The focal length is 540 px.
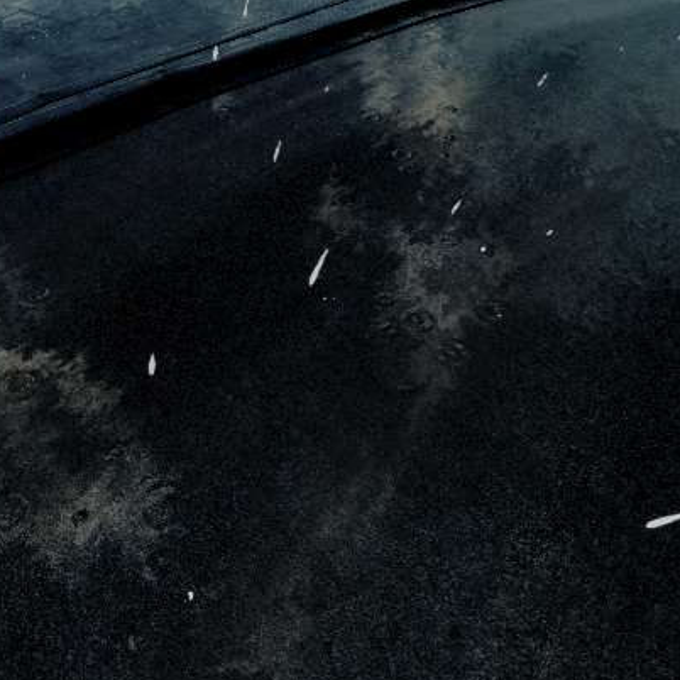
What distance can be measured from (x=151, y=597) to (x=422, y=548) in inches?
57.6

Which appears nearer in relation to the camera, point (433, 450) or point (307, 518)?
point (307, 518)

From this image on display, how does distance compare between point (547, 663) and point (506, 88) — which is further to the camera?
point (506, 88)

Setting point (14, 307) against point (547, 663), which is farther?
point (14, 307)

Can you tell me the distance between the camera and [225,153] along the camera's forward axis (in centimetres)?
613

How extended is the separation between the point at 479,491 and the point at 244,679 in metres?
1.62

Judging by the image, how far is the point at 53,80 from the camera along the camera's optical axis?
6.93m

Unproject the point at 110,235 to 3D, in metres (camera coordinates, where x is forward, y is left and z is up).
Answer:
(4.97, 2.19, 0.99)

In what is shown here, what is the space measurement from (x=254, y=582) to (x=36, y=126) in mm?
5758

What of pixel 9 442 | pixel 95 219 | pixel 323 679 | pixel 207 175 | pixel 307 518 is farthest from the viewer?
pixel 207 175

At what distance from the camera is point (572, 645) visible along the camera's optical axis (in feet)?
9.03

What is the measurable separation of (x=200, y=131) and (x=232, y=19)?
3.59m

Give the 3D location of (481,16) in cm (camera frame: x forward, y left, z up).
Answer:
(976, -251, 583)

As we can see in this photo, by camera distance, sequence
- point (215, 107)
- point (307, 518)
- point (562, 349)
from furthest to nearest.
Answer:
point (215, 107), point (562, 349), point (307, 518)

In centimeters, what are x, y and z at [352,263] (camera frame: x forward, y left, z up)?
(476, -10, 68)

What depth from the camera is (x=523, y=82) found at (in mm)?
7636

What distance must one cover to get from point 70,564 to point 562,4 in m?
11.9

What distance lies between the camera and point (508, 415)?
145 inches

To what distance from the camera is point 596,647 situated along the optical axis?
275 centimetres

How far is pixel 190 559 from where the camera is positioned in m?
2.95

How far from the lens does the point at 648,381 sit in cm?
392

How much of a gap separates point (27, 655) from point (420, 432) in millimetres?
2453

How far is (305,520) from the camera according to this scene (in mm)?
3126
